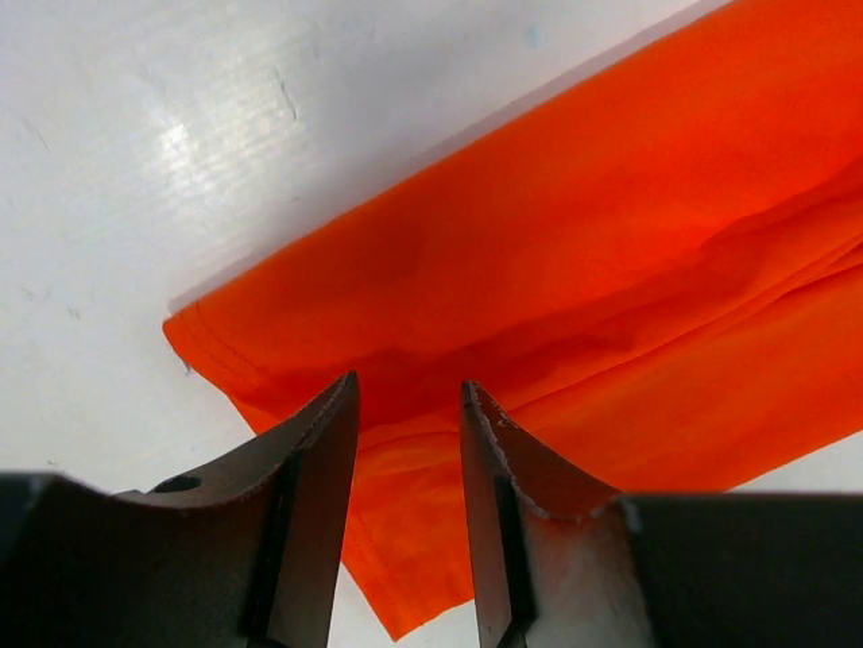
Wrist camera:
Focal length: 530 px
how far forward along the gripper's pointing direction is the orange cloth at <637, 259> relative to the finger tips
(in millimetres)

77 millimetres

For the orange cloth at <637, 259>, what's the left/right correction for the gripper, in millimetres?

right 89 millimetres

